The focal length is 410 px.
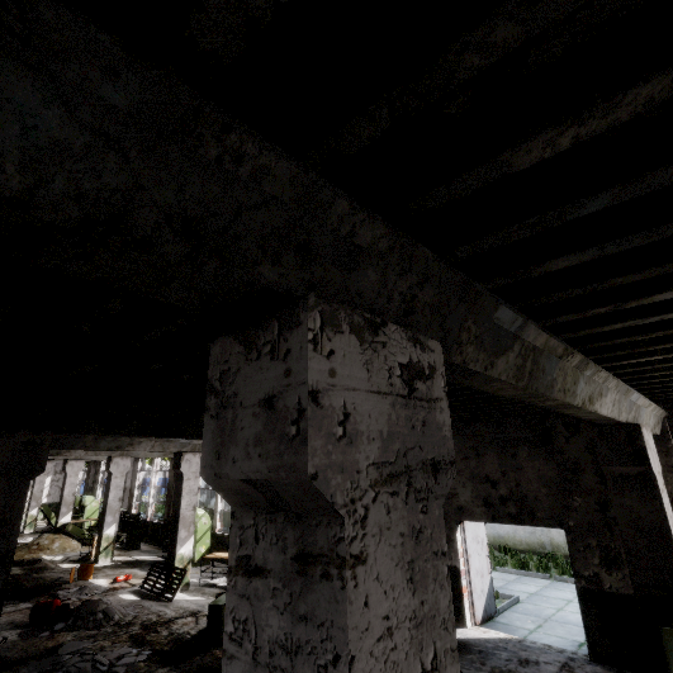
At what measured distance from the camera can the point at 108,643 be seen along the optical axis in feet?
28.4

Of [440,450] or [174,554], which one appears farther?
[174,554]

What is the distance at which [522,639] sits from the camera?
29.8ft

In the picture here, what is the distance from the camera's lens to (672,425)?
797 centimetres

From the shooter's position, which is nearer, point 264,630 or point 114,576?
point 264,630

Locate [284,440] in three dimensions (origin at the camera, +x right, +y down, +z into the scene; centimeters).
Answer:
(-15, 30, 117)

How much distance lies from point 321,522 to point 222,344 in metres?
0.71

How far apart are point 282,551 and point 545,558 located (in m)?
19.2

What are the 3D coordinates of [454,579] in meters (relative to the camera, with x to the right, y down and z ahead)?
(2.76, 5.76, 10.03)

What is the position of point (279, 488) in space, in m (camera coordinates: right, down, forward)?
(-0.17, 0.45, 1.21)

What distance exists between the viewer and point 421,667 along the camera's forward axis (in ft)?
4.10

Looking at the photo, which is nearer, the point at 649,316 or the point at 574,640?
the point at 649,316

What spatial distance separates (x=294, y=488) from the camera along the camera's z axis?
45.7 inches

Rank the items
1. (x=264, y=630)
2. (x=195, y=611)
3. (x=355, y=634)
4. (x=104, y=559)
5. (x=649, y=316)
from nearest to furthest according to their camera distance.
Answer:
(x=355, y=634) → (x=264, y=630) → (x=649, y=316) → (x=195, y=611) → (x=104, y=559)

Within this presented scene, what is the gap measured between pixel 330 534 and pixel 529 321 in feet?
6.91

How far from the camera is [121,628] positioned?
9498 millimetres

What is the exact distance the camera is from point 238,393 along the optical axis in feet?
4.50

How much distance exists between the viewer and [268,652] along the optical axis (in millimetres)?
1233

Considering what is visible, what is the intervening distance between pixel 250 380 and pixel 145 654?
386 inches

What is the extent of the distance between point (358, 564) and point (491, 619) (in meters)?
11.9

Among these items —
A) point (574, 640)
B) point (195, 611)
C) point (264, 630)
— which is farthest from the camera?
point (195, 611)

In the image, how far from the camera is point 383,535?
1.25 meters

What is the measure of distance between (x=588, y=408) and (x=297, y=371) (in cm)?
402
